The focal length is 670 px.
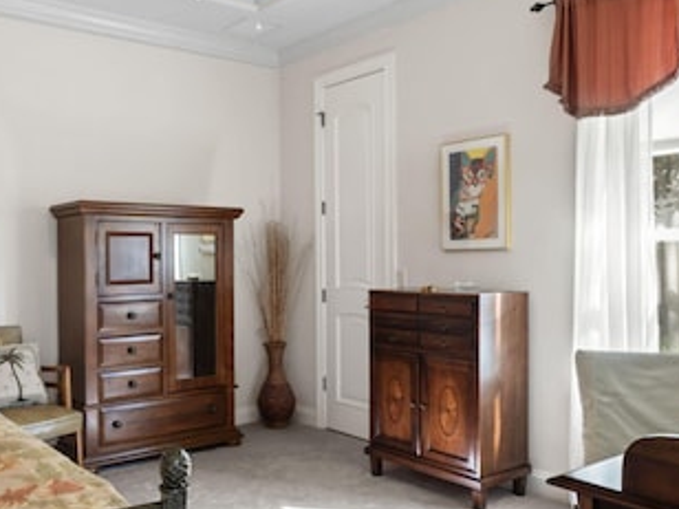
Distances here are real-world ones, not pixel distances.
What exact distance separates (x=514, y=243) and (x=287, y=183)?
2084 mm

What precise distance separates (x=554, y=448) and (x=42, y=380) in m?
2.78

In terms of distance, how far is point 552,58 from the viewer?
3.36 metres

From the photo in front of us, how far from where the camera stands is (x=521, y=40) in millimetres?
3616

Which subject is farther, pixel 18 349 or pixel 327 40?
pixel 327 40

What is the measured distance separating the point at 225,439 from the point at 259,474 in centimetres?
61

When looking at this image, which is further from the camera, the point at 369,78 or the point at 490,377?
the point at 369,78

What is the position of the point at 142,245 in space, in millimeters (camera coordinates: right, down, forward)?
(-1215, -57, 4012)

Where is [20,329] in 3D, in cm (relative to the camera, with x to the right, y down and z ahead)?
(-192, 45, 390)

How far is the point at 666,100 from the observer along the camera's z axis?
3.14 metres

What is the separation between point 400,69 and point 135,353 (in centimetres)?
243

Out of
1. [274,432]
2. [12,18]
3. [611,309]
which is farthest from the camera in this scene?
[274,432]

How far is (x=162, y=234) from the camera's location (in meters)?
4.10

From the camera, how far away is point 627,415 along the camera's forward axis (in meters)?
2.04

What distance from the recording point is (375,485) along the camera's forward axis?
3.64 meters

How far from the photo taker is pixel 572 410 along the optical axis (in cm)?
340

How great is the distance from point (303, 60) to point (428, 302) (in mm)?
2390

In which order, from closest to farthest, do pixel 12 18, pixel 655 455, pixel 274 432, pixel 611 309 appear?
pixel 655 455
pixel 611 309
pixel 12 18
pixel 274 432

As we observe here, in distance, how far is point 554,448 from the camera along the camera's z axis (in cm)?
351

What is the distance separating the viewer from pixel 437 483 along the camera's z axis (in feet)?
12.0

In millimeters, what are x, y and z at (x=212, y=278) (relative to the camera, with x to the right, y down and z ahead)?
(-842, 155, 4343)

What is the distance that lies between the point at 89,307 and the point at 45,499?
2521mm
